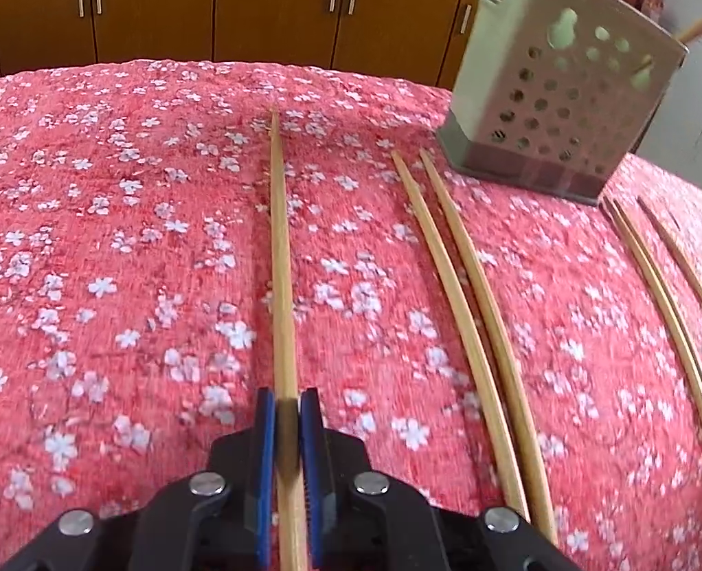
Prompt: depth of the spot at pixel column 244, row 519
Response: Looks like 6.4cm.

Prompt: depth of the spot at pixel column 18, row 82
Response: Looks like 24.4cm.

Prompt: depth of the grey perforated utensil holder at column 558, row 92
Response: Looks like 20.9cm.

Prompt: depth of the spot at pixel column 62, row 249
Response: Looks like 14.8cm.

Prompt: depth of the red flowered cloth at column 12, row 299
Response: Looks like 12.7cm.

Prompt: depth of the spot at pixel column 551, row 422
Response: Looks like 14.8cm.

